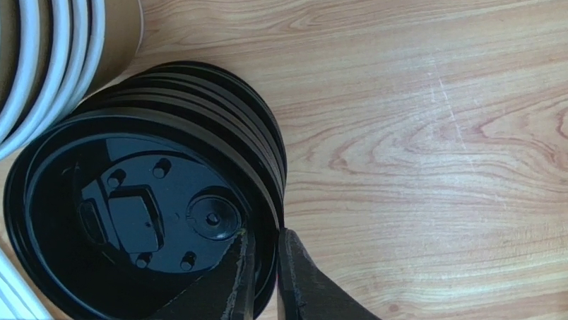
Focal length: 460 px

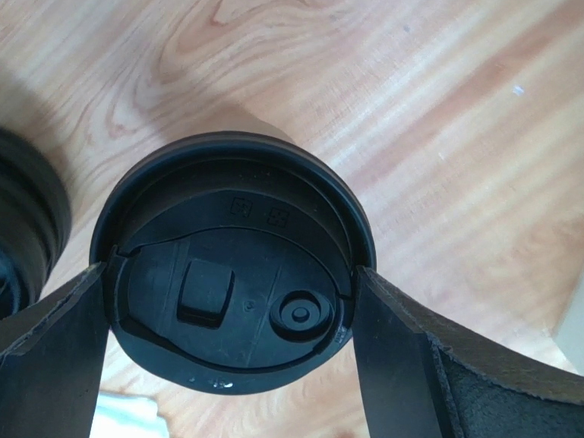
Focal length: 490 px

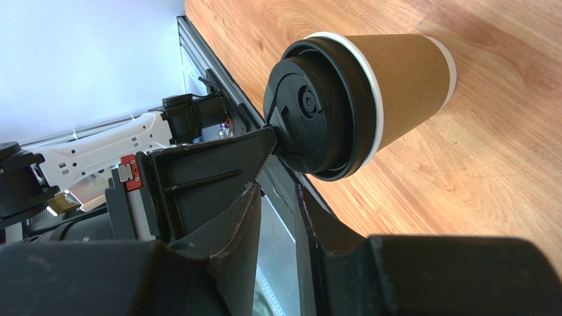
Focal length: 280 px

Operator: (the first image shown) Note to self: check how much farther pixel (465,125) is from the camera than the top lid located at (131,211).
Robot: 0.080 metres
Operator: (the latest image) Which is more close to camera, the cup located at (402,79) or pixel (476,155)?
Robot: the cup located at (402,79)
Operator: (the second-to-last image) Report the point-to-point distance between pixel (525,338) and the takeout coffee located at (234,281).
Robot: 0.254 metres
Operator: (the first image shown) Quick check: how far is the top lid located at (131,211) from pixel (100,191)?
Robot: 0.012 metres
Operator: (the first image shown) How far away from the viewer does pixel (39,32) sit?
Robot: 0.101 metres
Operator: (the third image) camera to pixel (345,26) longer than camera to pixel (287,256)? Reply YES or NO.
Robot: NO
